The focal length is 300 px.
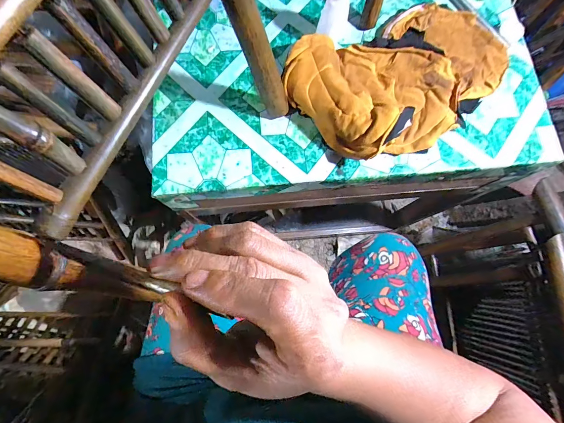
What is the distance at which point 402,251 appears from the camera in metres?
0.49

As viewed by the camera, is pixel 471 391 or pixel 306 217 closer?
pixel 471 391

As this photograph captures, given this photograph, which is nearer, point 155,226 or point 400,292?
point 400,292

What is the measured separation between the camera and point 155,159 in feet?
1.25

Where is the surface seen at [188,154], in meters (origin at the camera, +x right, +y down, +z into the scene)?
(-0.122, -0.074, 0.387)

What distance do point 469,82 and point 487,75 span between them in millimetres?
33

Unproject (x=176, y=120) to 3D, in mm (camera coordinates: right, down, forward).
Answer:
(-141, -122, 396)

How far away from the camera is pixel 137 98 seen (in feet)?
0.69

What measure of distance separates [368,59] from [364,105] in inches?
3.57

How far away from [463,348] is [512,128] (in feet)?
1.59

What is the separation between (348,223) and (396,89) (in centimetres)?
54.7

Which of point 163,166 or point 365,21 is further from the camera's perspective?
point 365,21

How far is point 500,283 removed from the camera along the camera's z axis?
1.929 feet

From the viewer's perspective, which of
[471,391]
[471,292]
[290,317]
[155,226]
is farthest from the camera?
[155,226]

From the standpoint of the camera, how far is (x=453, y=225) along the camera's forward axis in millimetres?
985

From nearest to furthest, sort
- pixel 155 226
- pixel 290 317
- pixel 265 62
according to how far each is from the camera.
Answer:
pixel 290 317, pixel 265 62, pixel 155 226

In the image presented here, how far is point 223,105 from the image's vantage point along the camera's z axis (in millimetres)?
405

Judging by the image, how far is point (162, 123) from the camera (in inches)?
15.53

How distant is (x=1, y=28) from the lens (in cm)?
13.3

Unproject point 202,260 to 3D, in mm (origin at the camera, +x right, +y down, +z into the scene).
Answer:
(-38, 23, 143)

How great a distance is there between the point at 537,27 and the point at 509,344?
0.68 metres

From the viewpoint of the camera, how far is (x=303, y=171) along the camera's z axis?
0.39 metres

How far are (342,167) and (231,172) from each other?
0.472 ft
